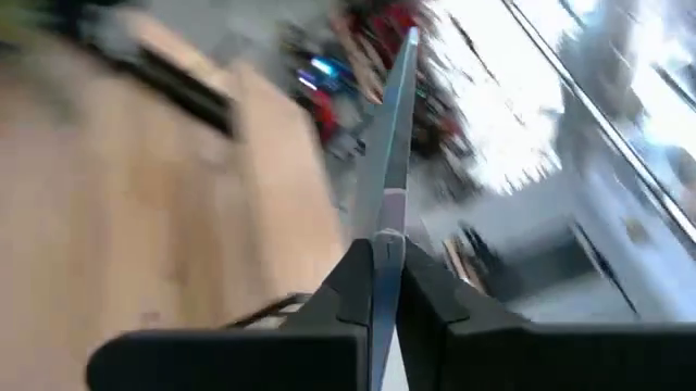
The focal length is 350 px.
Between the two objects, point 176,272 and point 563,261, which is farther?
point 563,261

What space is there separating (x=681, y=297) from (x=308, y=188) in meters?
3.629

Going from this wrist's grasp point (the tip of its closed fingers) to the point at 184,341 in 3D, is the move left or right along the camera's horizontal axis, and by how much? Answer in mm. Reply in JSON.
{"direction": "left", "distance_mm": 26}

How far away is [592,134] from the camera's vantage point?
309.8cm

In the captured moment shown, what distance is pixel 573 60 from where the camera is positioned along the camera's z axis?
9.312 ft

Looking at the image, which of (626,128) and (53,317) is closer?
(53,317)

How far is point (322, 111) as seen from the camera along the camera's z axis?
3.101 m

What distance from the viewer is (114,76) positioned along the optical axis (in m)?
0.499

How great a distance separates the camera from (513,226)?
11.225 feet

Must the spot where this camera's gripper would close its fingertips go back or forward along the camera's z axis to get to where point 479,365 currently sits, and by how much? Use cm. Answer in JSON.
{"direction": "back", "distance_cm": 6.4}

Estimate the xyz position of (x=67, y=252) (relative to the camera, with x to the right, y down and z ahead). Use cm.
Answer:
(-27.4, 5.7, 34.5)

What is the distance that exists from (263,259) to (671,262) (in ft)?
12.125

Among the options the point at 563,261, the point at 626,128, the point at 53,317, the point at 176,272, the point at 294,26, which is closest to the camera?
the point at 53,317

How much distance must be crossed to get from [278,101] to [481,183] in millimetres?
3360

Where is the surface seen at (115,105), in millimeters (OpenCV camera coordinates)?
(-314, -120, 478)

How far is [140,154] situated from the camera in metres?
0.479

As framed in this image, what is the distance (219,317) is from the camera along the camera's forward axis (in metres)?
0.474

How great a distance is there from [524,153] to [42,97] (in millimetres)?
3652

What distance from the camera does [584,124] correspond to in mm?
3097

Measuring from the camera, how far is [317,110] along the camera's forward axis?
123.01 inches

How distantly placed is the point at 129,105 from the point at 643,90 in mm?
3101

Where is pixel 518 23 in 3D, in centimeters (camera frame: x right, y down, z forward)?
(156.9, -156.9, 322.9)

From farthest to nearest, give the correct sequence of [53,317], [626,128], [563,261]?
1. [563,261]
2. [626,128]
3. [53,317]

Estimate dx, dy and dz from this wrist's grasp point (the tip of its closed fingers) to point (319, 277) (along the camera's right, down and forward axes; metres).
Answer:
(-0.046, 0.086, 0.339)

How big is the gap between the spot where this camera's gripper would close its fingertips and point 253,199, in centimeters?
31.5

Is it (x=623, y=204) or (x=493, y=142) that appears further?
(x=493, y=142)

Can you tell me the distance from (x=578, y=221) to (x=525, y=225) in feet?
1.408
